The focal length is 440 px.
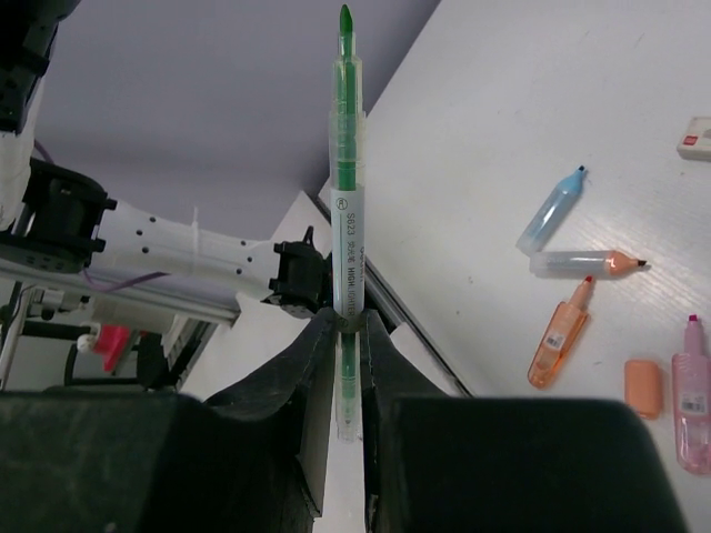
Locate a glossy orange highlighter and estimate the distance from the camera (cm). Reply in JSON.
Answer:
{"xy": [559, 339], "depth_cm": 39.8}

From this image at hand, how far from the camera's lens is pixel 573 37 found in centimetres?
49.7

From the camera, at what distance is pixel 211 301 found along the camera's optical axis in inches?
34.54

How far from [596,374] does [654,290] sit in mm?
87

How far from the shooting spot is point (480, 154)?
549mm

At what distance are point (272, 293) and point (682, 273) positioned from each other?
1.349ft

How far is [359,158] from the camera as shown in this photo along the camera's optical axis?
0.392 feet

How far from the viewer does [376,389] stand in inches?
3.14

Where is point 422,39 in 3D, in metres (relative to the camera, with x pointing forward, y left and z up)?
(0.716, -0.095, 0.370)

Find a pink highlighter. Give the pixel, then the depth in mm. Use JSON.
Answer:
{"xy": [691, 388], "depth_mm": 316}

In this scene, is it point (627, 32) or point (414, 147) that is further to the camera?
point (414, 147)

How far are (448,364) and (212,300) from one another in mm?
558

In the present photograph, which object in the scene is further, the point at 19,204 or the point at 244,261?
the point at 244,261

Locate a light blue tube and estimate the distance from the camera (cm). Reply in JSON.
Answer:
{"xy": [552, 212], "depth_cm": 44.4}

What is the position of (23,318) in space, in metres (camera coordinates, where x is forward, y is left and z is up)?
(0.803, 0.637, -0.102)

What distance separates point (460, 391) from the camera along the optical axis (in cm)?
46.8

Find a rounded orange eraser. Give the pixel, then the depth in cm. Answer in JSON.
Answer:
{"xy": [641, 385], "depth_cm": 33.7}

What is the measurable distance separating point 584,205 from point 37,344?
7.100ft

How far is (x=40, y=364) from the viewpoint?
1876 mm

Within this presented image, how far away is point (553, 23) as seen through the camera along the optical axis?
20.62 inches

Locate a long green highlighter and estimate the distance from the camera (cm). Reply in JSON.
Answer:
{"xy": [346, 212], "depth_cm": 12.3}

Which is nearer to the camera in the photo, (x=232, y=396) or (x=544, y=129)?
(x=232, y=396)
